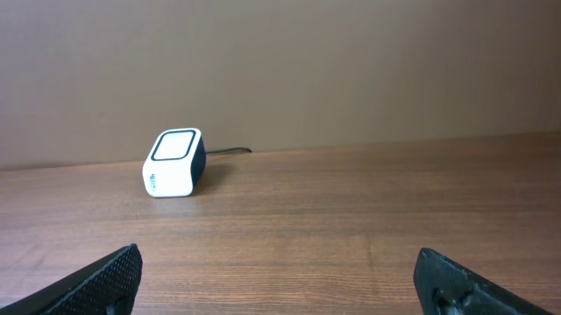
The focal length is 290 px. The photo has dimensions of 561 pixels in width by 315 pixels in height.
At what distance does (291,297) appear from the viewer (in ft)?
0.967

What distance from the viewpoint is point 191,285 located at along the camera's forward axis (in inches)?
12.71

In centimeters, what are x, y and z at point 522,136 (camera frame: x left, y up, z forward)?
(-50.5, 4.0, 58.1)

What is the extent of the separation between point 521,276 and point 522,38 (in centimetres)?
45.6

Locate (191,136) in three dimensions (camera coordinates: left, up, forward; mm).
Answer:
(165, 39, 543)

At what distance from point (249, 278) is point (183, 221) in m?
0.164

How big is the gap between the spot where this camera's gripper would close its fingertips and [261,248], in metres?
0.285

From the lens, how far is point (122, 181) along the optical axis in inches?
23.18

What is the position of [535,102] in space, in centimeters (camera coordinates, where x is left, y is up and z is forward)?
(-51.6, 10.8, 56.5)

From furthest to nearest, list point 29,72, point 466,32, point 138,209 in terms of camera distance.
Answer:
point 29,72
point 466,32
point 138,209

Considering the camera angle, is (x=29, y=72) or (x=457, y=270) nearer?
(x=457, y=270)

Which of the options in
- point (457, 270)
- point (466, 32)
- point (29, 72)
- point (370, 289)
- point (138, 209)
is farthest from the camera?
point (29, 72)

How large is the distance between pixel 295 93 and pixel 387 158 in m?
0.225

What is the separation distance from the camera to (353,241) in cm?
36.1

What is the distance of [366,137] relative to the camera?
621mm

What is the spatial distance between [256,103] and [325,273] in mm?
388

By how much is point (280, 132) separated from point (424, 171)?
0.967ft

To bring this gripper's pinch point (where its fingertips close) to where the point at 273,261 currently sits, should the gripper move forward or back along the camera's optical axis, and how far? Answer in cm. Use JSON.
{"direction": "forward", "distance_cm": 24.9}

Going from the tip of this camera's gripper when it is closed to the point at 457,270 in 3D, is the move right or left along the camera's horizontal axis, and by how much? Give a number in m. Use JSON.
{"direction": "right", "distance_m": 0.047}

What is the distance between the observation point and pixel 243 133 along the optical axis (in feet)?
2.087

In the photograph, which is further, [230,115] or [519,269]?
[230,115]

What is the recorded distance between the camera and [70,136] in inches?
26.23

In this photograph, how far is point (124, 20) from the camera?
0.544 m

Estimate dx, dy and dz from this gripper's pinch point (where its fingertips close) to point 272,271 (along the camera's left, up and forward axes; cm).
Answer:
(0.6, -9.9, 23.5)

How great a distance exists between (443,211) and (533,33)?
1.304 ft

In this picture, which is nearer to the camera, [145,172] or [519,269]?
[519,269]

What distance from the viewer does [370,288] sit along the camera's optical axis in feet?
0.968
